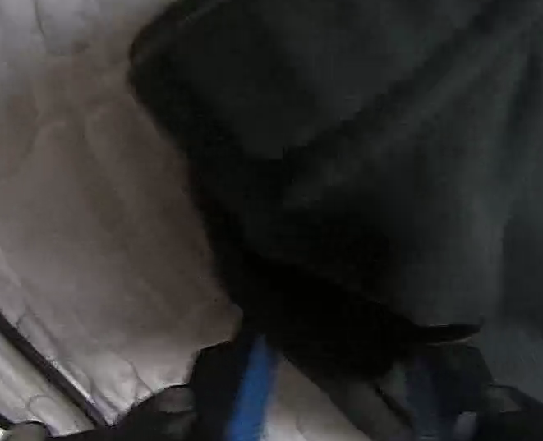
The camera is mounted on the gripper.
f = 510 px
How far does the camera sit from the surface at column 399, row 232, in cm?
9.2 centimeters.
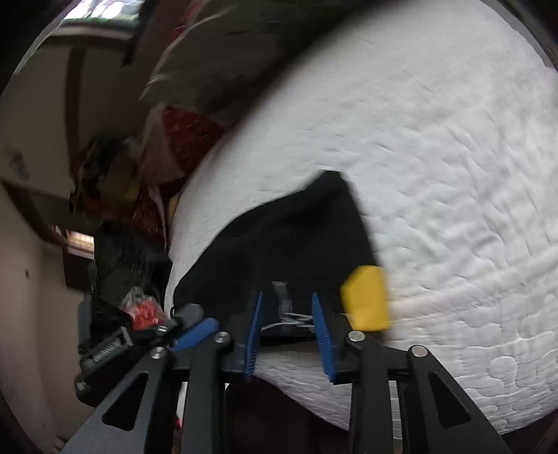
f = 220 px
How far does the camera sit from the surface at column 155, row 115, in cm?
53.4 centimeters.
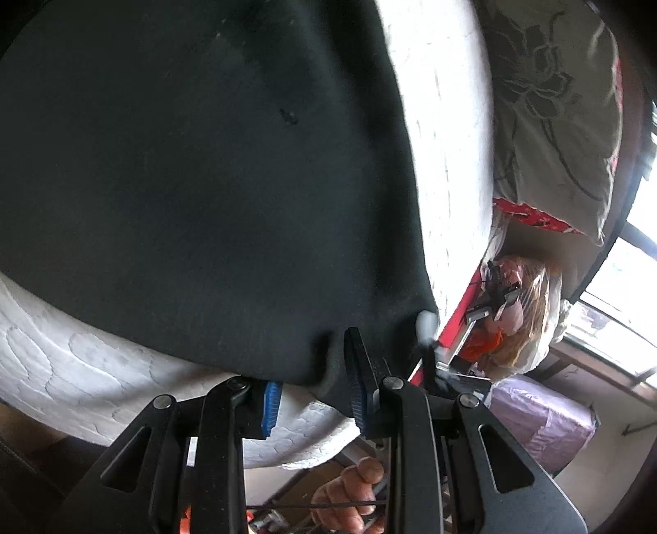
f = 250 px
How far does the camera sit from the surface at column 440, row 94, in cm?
13.1 centimeters.
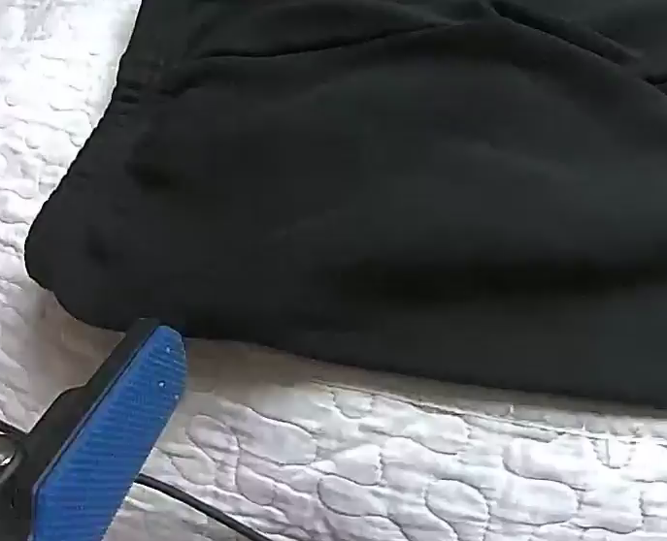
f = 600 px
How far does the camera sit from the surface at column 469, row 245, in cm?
20.6 centimeters.
